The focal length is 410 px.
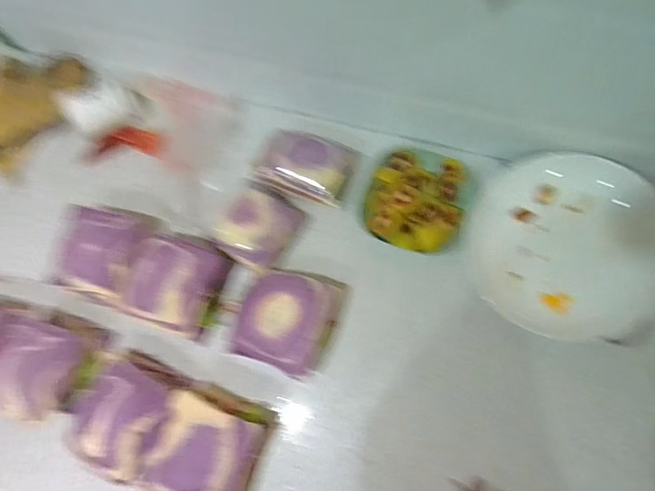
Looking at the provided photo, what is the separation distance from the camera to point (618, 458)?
16.77 inches

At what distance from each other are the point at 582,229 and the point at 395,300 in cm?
24.3

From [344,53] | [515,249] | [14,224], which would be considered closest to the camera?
[515,249]

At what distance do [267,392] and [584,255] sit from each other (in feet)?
1.398

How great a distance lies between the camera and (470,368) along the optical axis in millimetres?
487

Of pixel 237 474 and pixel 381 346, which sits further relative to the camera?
pixel 381 346

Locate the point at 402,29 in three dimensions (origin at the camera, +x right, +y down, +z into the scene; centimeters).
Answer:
(9.6, -27.6, 51.4)

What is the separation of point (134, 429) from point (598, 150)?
62.1 cm

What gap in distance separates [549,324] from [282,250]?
344 millimetres

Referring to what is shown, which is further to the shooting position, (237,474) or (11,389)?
(11,389)

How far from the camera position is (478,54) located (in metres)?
0.475

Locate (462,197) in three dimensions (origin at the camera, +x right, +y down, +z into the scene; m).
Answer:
(0.175, -0.062, 0.514)

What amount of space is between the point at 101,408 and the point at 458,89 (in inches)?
22.93

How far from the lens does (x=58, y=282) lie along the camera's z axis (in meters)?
0.546

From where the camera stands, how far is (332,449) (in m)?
0.488

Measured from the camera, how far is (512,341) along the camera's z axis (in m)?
0.466

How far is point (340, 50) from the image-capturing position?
0.561 meters

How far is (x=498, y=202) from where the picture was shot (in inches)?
20.13

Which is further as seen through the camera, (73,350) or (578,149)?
(73,350)

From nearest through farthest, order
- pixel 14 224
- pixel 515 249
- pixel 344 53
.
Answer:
pixel 515 249
pixel 344 53
pixel 14 224

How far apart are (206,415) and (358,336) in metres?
0.198

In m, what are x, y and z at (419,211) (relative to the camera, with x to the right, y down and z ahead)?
(0.117, -0.042, 0.505)

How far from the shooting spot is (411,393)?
0.493m
